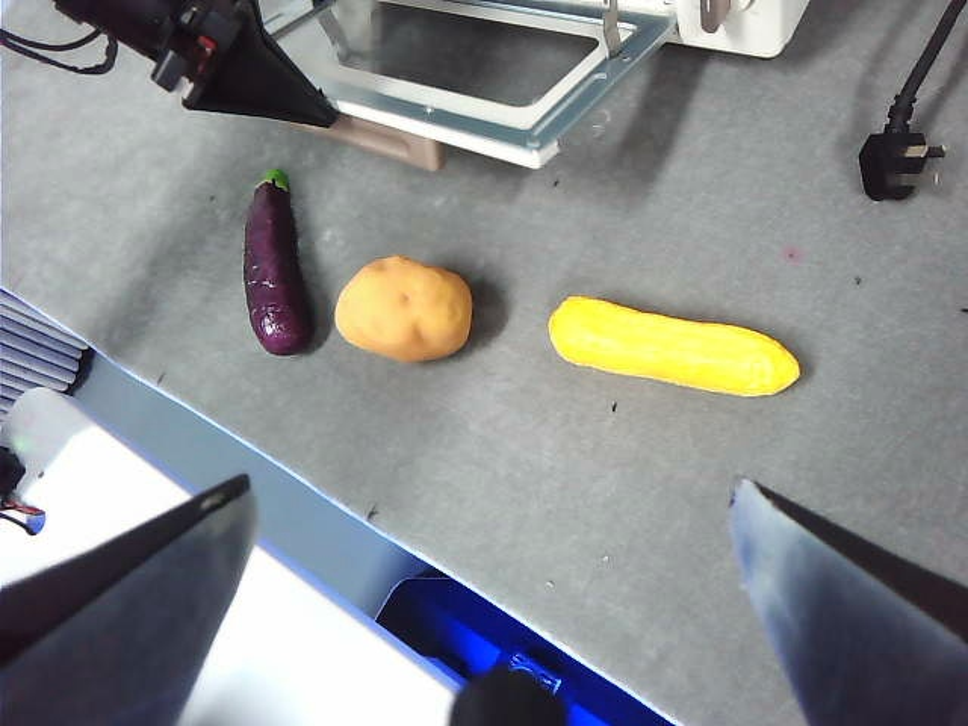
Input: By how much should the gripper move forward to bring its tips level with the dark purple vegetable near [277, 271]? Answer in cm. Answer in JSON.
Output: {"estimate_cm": 34.9}
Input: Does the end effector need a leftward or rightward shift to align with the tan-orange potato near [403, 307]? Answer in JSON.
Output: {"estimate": "left"}
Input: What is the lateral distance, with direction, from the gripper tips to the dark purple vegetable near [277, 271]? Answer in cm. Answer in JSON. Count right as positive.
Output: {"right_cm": -15.1}
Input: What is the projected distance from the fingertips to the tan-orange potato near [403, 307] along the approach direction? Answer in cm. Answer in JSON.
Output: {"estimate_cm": 27.0}
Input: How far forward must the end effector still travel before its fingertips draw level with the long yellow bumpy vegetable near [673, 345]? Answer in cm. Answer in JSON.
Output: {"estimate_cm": 22.0}
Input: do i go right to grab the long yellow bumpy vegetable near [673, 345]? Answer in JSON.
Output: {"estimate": true}
